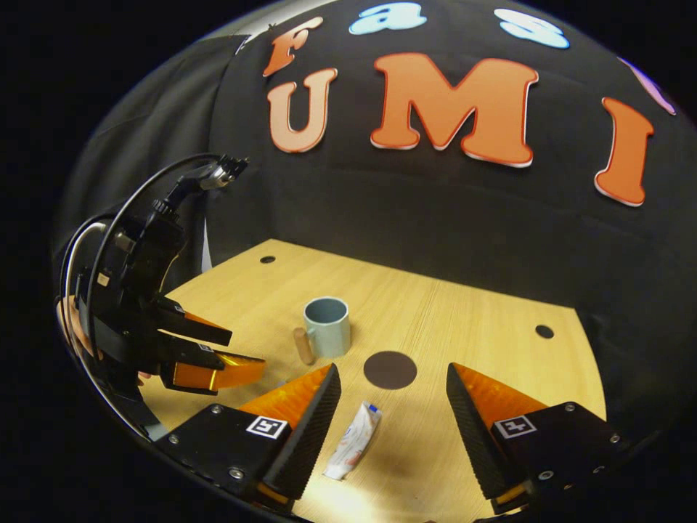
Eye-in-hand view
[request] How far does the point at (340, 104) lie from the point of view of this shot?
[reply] 0.444m
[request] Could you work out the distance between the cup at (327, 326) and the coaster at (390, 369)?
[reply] 0.135m
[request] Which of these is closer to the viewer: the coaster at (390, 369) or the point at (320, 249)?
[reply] the coaster at (390, 369)
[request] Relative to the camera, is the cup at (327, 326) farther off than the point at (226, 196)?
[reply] no
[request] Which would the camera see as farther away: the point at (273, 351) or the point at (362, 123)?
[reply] the point at (362, 123)
